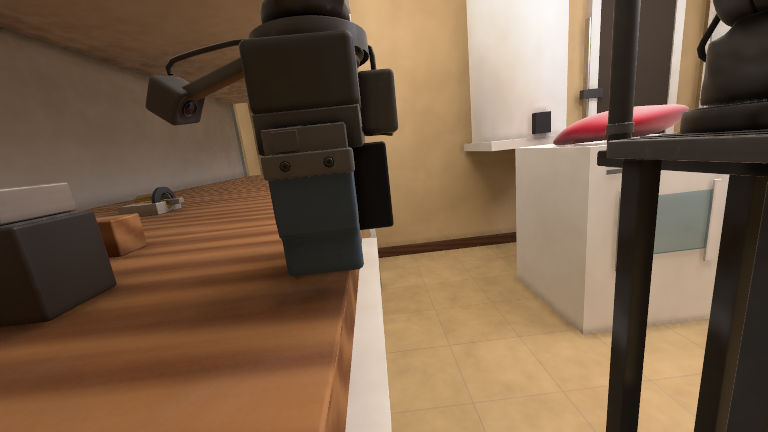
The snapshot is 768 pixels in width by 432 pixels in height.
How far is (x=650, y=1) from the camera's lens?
2323 millimetres

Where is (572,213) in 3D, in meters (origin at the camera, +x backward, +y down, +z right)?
(-1.368, -0.011, 0.854)

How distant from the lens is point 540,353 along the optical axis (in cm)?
130.5

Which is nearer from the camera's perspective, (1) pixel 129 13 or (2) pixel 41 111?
(1) pixel 129 13

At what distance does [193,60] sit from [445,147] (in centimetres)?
191.1

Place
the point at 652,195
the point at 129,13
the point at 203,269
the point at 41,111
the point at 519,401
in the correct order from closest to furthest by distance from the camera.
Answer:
the point at 203,269
the point at 652,195
the point at 129,13
the point at 41,111
the point at 519,401

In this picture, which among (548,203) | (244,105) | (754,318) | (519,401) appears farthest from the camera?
(244,105)

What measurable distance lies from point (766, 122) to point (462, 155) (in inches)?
93.65

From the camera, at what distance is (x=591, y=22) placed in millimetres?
2329

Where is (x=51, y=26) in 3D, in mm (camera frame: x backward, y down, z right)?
(-698, -438, -768)

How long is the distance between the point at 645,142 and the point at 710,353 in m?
0.336

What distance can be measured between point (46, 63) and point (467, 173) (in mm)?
2407

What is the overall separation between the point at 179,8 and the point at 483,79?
183.7cm

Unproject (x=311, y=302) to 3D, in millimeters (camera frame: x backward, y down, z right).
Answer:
(-157, 45, -38)

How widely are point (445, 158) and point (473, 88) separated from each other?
1.933 feet

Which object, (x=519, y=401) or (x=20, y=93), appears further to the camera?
(x=519, y=401)

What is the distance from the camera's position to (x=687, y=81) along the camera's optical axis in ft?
8.238

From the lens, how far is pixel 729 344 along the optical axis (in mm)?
393

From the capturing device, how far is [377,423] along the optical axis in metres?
0.641

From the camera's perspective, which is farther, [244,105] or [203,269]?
[244,105]

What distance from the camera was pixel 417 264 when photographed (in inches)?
95.61

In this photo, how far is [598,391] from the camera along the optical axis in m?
1.087

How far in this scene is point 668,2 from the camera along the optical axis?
91.74 inches
